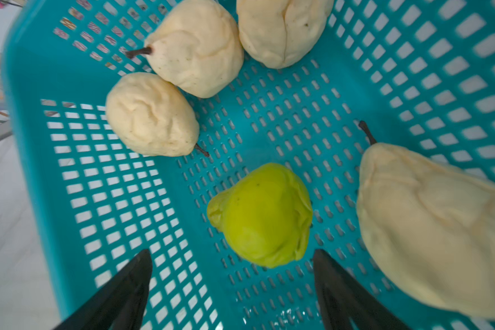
whats the distance to the teal basket at <405, 64> from the gripper fingers -> 14.5 cm
